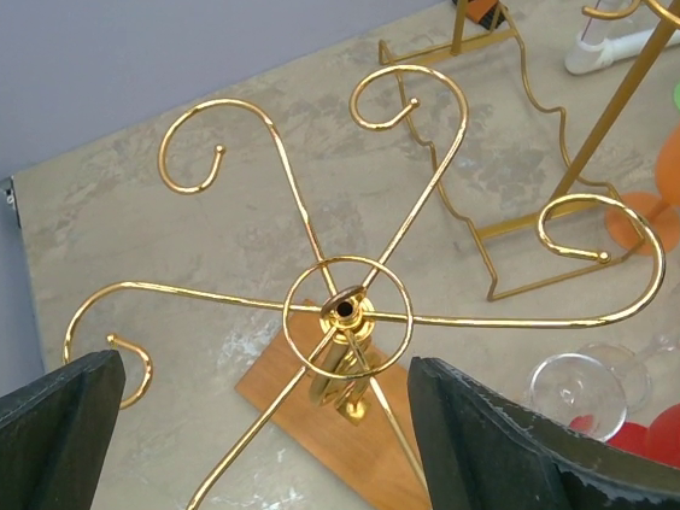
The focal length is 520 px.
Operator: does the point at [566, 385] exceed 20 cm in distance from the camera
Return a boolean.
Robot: True
